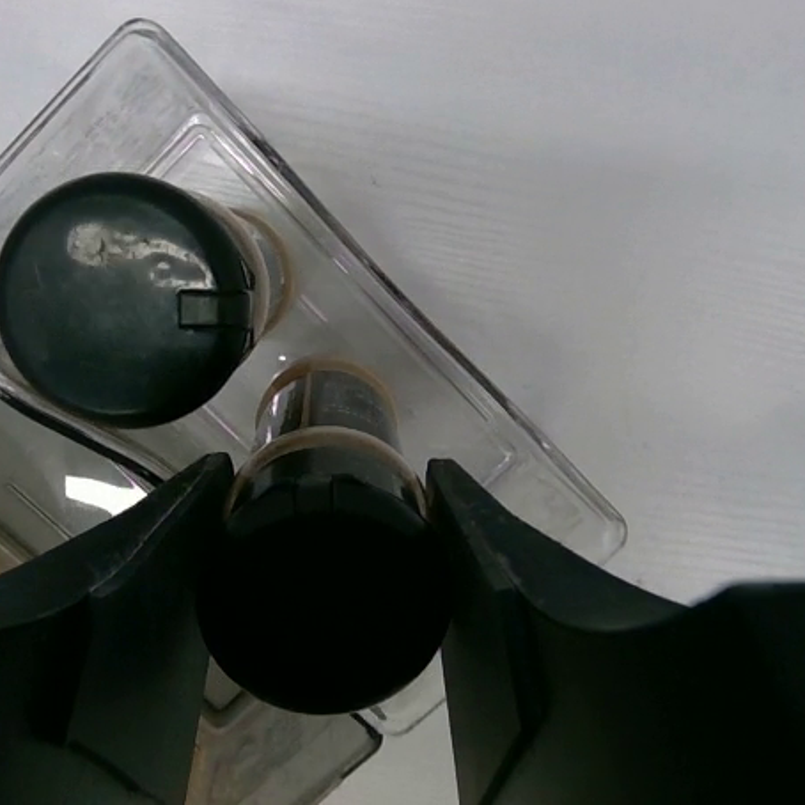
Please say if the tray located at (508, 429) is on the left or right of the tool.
Right

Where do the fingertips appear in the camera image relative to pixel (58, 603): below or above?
Above

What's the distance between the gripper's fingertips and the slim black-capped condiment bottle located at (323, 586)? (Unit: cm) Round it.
~5 cm

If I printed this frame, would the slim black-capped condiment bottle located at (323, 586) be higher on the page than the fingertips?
No

